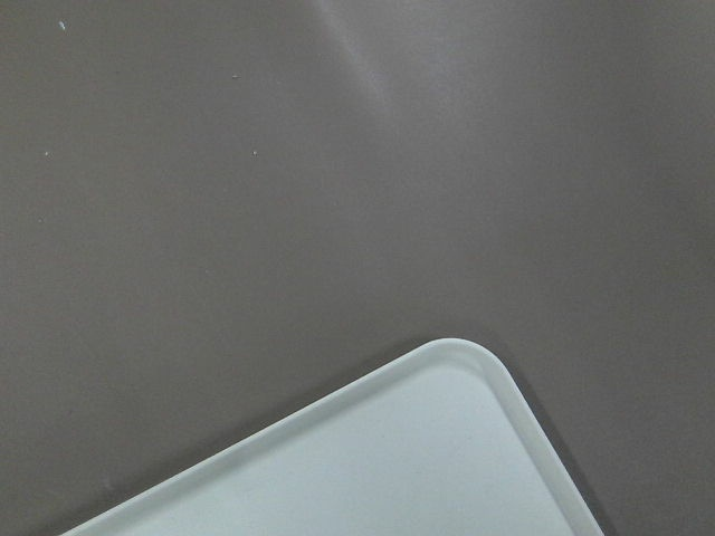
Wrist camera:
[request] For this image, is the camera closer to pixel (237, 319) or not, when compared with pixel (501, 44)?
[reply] yep
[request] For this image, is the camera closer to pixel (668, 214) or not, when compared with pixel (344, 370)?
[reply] nope
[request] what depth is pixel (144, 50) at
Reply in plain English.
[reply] Approximately 34.0 cm.
